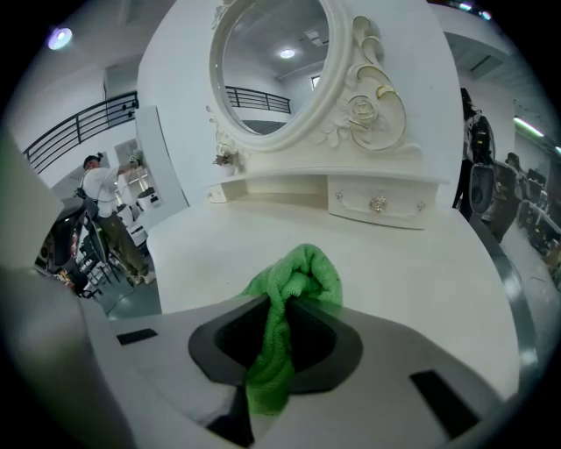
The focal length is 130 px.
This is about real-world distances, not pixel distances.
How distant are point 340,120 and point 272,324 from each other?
36.1 centimetres

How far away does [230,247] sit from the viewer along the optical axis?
0.711 feet

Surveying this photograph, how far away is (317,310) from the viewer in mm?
74

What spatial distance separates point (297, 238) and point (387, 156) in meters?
0.25

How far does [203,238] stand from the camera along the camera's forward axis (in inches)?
10.34

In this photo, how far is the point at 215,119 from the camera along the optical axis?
0.42 m

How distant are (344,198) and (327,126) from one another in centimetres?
18.8

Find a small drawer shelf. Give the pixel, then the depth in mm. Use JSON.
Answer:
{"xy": [376, 203], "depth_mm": 164}

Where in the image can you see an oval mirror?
(273,62)

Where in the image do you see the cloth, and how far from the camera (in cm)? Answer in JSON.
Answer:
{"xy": [297, 279], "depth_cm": 10.2}

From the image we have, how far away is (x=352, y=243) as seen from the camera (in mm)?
170

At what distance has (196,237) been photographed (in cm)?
27.9

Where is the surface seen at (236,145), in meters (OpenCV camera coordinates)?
(-0.173, -0.314, 0.443)

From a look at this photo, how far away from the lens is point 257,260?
0.586 ft

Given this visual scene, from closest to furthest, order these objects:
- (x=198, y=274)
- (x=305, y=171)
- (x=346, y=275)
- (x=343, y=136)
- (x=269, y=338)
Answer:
(x=269, y=338) < (x=346, y=275) < (x=198, y=274) < (x=305, y=171) < (x=343, y=136)

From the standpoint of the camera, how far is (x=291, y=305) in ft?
0.29

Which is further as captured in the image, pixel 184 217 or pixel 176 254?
pixel 184 217

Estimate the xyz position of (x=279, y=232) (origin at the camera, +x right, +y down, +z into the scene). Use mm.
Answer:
(-4, 9, 228)

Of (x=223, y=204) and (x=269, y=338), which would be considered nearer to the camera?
(x=269, y=338)

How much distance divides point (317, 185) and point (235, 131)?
13.84 inches
